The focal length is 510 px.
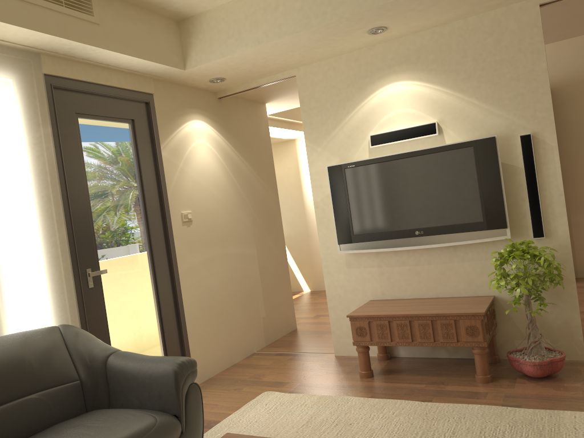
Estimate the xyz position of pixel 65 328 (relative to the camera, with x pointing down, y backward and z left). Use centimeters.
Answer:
(64, -296, 132)

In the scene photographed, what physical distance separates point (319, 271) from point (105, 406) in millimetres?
5581

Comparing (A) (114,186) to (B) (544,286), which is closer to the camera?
(B) (544,286)

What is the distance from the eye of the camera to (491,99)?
12.3 feet

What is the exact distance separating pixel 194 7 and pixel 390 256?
2.52m

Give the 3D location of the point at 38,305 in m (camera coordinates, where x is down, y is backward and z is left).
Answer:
(0.53, -3.09, 1.55)

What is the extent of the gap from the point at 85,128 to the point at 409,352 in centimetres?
309

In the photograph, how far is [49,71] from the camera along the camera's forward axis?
11.0 feet

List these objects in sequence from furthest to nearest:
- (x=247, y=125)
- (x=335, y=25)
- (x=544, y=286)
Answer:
(x=247, y=125) → (x=335, y=25) → (x=544, y=286)

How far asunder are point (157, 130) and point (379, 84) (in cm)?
187

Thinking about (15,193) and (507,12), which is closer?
(15,193)

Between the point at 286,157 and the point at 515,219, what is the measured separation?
16.5ft

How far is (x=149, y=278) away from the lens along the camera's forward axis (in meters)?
4.01

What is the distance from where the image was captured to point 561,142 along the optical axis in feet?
21.0

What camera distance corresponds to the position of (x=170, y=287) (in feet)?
13.6

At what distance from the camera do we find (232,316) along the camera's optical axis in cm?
479

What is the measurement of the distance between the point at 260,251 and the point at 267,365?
1.26 m

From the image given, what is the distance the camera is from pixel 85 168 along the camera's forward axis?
360 cm

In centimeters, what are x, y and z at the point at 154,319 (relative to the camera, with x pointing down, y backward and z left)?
(79, -400, 109)

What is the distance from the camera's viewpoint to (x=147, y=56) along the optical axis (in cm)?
377

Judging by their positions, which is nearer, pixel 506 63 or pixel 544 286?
pixel 544 286

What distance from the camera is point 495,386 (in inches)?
132

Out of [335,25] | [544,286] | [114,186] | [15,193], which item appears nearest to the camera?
[15,193]
